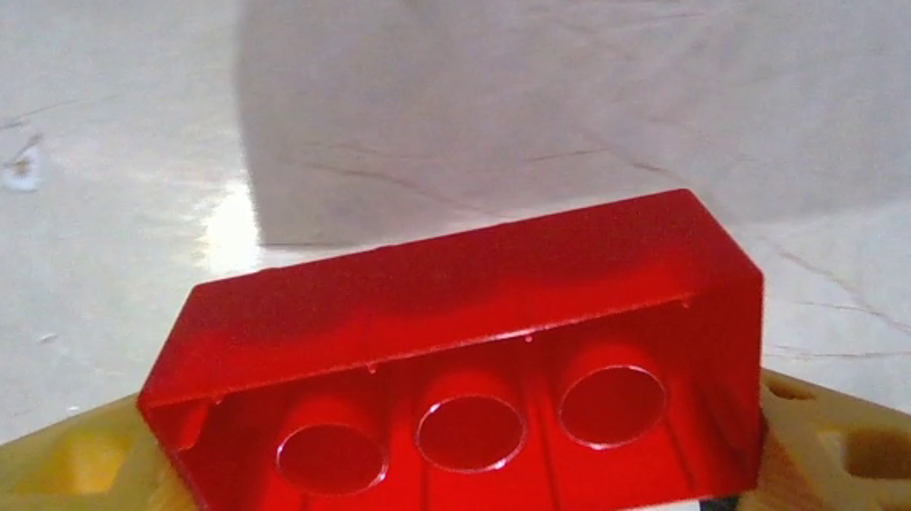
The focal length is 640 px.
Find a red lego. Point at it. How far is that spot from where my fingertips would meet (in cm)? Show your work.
Where the fingertips would meet: at (481, 403), depth: about 9.3 cm
Red lego: at (549, 368), depth: about 6.8 cm
Forward = object depth - fingertip depth = 6.8 - 9.3 = -2.5 cm
Right of the fingertips: about 0.7 cm
Down from the fingertips: about -1.3 cm
Straight-line distance = sqrt(forward^2 + right^2 + down^2) = sqrt((-2.5)^2 + 0.7^2 + (-1.3)^2) = 2.9 cm
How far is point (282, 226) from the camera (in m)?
0.12
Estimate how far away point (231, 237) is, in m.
0.12
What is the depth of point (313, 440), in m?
0.07
